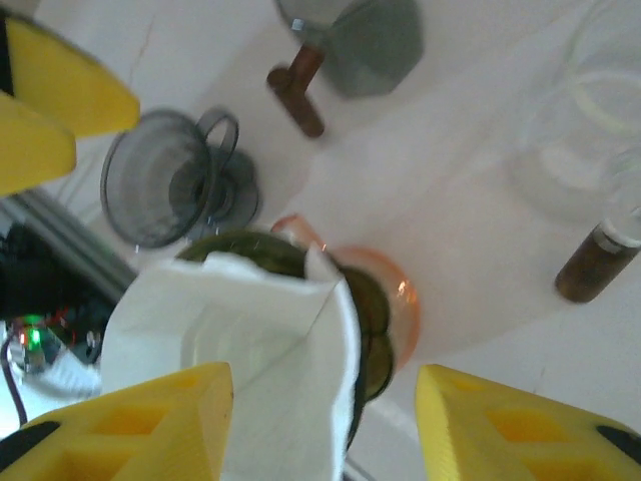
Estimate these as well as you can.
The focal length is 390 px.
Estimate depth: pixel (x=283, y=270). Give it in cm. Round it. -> Around 16 centimetres
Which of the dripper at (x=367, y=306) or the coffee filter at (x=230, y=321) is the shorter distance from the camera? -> The coffee filter
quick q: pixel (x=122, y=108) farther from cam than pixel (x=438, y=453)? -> Yes
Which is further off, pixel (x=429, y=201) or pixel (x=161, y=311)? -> Pixel (x=429, y=201)
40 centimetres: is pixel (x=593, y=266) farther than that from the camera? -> No
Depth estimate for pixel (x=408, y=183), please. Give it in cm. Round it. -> Around 30 centimetres
